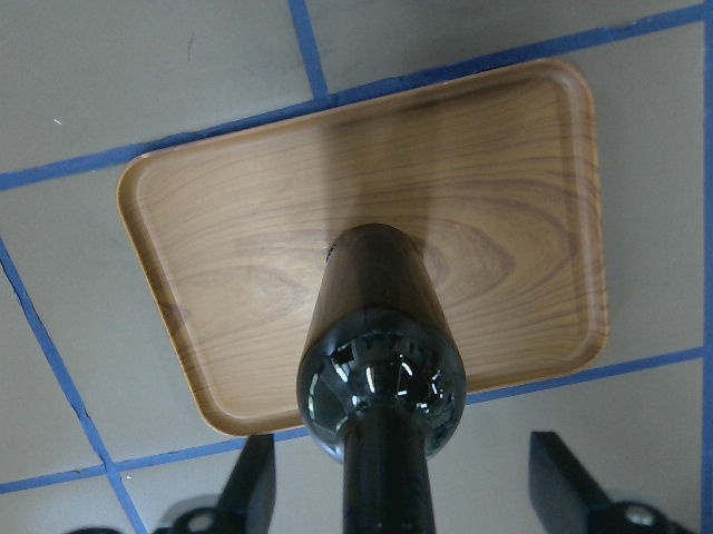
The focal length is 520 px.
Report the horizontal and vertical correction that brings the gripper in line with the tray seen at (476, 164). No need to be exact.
To point right at the tray, I need to shift 0.06 meters to the right and 0.11 meters up.

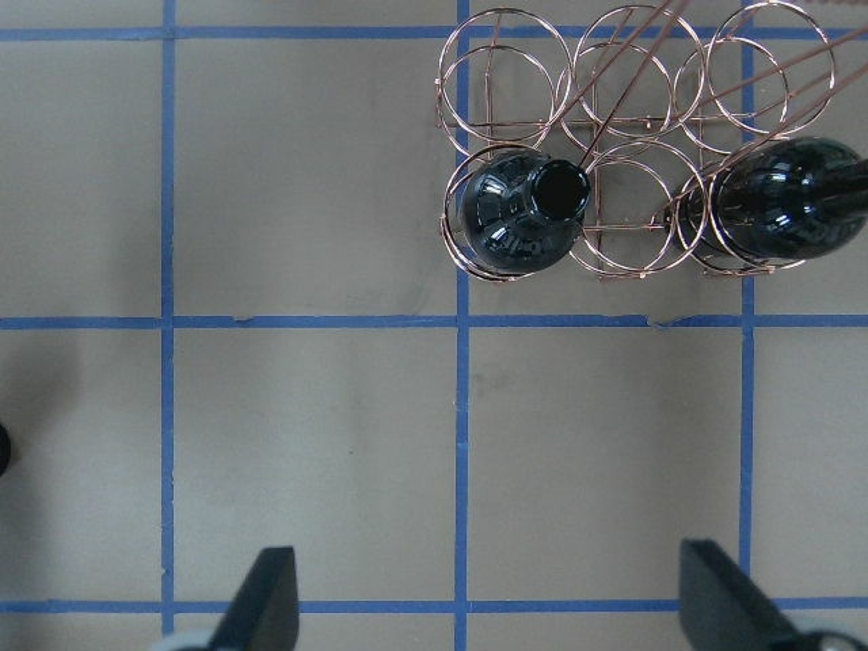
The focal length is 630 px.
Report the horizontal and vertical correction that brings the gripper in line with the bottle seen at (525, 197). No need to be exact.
To point right at the bottle seen at (525, 197), I need to shift 0.03 meters to the right and 0.10 meters up.

